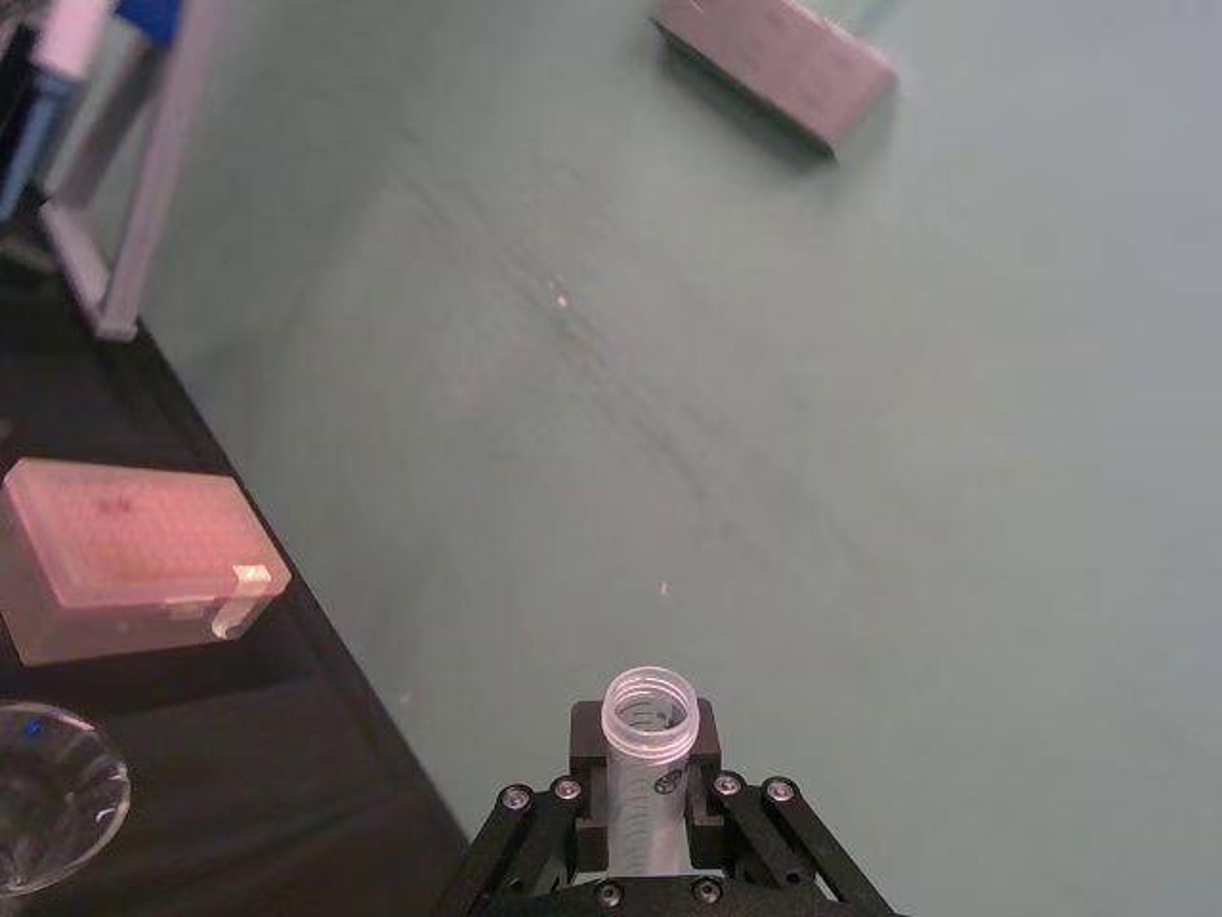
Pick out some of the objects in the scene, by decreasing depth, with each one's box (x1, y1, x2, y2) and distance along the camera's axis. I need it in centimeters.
pink rectangular block: [657, 0, 895, 149]; 71.6 cm
pink rectangular block: [0, 458, 290, 665]; 34.1 cm

